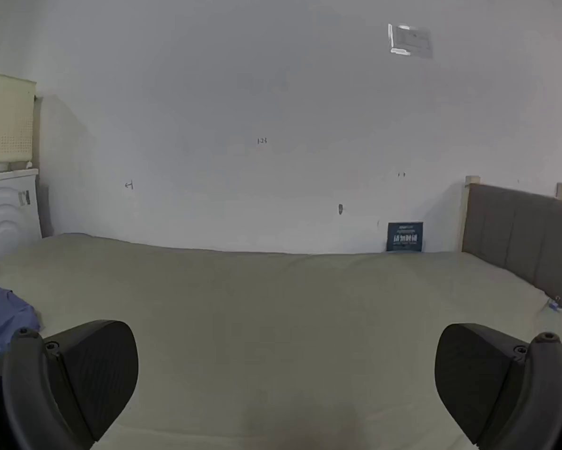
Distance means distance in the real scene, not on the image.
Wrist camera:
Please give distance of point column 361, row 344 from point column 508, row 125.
~150.0 cm
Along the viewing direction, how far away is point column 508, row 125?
~109.6 cm
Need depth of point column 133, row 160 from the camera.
~107.6 cm
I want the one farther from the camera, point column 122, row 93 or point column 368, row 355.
point column 122, row 93
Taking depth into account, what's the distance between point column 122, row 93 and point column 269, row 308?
~112.1 cm
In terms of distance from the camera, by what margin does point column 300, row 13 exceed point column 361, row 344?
~41.9 cm
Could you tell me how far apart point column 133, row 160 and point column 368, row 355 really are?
~116.1 cm
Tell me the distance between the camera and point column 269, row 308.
~69.5 cm
